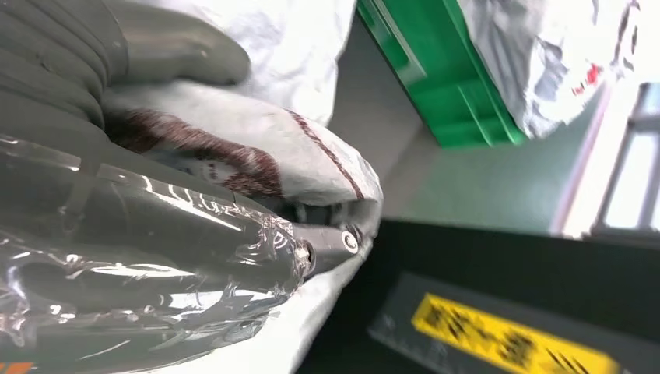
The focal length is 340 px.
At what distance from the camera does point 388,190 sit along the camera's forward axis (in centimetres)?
35.5

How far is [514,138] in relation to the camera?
0.340 meters
